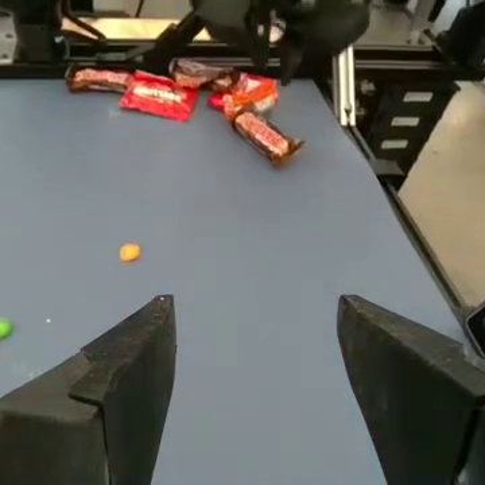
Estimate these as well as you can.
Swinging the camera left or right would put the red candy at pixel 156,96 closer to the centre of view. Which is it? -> Left
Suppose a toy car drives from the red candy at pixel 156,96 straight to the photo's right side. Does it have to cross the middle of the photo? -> Yes
